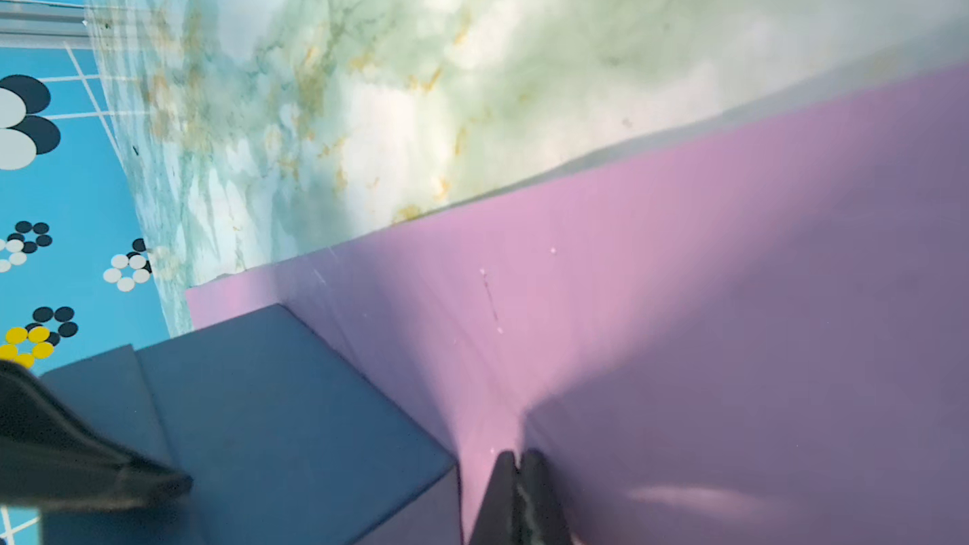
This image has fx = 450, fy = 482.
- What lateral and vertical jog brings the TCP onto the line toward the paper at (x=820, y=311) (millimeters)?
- Right 35 mm, then up 54 mm.
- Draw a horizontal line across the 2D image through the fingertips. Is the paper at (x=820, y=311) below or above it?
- Above.
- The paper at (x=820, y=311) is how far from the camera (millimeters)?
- 53 mm.
